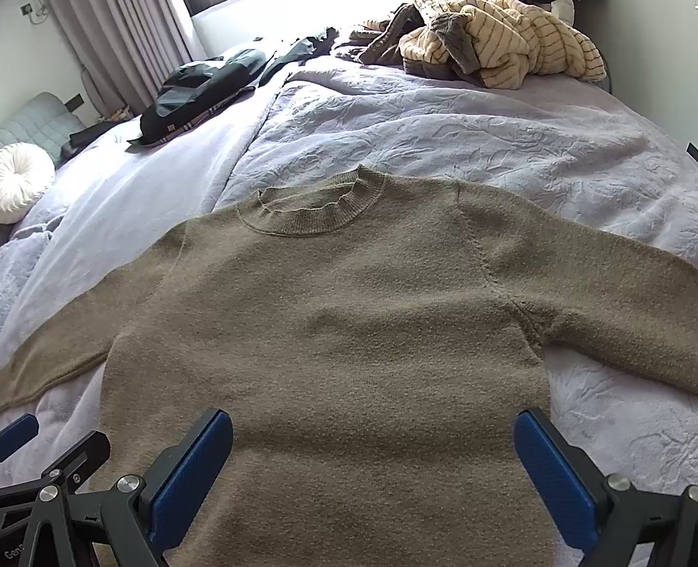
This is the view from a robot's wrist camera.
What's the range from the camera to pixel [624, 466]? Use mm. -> 135mm.
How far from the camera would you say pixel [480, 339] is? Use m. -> It's 0.228m away.
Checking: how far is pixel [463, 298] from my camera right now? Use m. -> Depth: 0.249m.
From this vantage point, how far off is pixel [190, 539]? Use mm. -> The depth is 174mm.
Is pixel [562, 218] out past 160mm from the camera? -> Yes
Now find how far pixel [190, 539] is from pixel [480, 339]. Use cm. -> ~26.9cm
